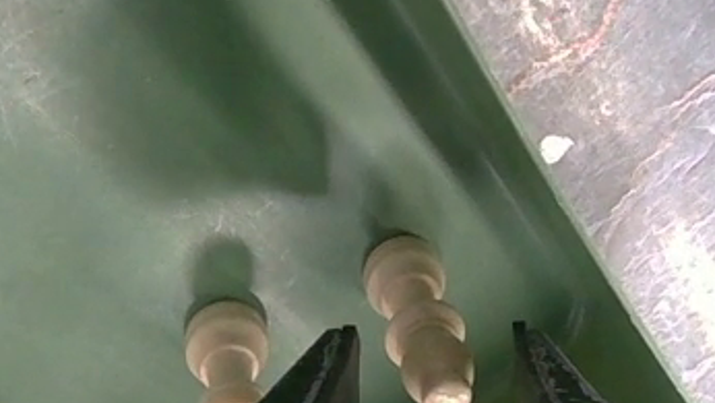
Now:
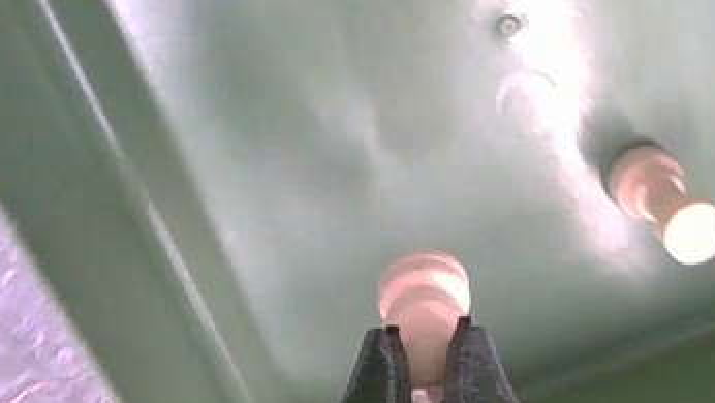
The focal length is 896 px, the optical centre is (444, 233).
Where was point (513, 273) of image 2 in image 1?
out of view
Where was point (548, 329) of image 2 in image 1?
out of view
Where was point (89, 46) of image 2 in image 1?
out of view
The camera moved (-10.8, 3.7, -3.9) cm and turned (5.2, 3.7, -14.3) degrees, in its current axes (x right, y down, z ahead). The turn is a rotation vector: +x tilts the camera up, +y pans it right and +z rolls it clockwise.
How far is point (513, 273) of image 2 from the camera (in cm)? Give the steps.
In image 1: out of view, so can't triangulate
Depth ~ 22.0 cm
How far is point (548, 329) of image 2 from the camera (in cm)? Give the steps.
In image 1: out of view, so can't triangulate
Depth ~ 22.9 cm
